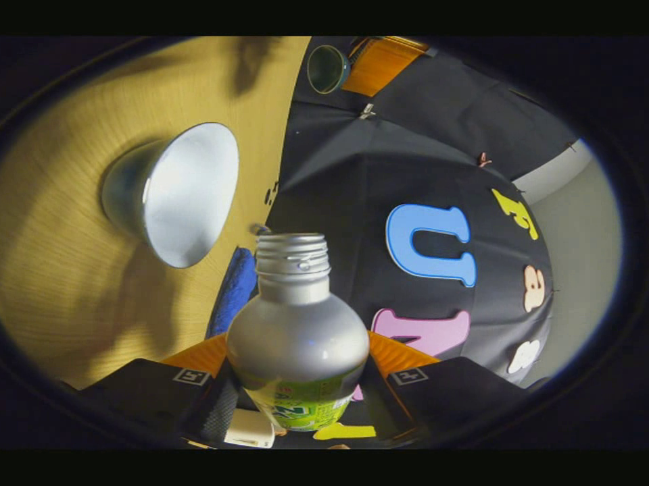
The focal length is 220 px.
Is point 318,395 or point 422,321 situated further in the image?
point 422,321

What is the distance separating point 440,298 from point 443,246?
6.99 inches

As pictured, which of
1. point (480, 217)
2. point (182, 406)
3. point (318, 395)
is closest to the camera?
point (182, 406)

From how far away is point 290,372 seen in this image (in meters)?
0.068

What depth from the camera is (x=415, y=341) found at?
1.502 ft

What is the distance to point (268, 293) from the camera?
8.4cm

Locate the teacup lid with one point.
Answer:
(327, 68)

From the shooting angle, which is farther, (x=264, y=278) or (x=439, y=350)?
(x=439, y=350)

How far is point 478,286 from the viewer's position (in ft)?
1.778

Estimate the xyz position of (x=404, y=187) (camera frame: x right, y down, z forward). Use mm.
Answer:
(258, -201, 659)

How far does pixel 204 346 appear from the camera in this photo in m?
0.092

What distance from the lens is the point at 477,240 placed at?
0.615 meters

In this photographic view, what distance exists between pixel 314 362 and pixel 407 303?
1.703 feet

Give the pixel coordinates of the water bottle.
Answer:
[298, 337]

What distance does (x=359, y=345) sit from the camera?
8.2 centimetres

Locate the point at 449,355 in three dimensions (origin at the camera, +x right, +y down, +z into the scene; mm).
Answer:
(332, 302, 424)

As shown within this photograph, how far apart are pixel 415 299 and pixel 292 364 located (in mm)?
537

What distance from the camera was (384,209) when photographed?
24.24 inches

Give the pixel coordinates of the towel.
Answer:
(234,290)

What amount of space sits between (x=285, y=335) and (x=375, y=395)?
0.169 ft
